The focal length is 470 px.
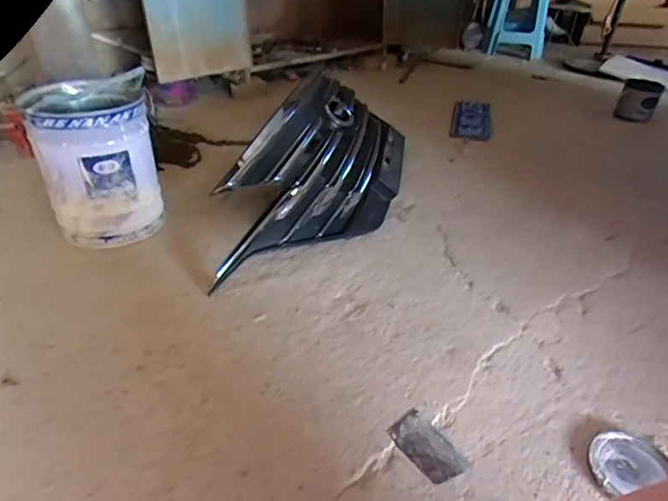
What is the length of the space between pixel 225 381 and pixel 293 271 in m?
0.361

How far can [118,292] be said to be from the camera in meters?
1.064

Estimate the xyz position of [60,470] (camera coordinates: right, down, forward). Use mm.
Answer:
(-414, 333, 718)

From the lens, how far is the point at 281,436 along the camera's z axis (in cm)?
77.0

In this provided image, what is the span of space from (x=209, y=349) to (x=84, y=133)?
0.555 metres

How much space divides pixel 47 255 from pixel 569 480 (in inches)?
46.40

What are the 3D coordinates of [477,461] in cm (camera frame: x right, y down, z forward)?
(23.1, 34.0, 75.6)

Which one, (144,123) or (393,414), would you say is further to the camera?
(144,123)

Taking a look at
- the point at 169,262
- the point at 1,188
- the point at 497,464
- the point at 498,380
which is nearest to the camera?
the point at 497,464

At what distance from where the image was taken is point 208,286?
108.8 cm

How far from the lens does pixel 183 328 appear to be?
0.978 metres

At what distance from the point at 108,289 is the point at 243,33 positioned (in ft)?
5.068

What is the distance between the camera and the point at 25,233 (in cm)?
118.1

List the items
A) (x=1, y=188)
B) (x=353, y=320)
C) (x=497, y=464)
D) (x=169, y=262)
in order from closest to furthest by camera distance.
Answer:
1. (x=497, y=464)
2. (x=353, y=320)
3. (x=169, y=262)
4. (x=1, y=188)

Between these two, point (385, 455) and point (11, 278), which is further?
point (11, 278)

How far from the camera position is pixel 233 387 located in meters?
0.850

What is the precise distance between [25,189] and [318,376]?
3.473ft

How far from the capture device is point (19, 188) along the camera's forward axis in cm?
136.8

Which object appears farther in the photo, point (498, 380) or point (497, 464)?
point (498, 380)

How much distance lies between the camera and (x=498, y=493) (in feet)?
2.377

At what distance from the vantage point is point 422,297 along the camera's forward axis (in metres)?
1.088

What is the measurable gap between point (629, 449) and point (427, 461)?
0.348 meters

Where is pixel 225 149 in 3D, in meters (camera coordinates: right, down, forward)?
(-0.394, -0.368, 1.728)
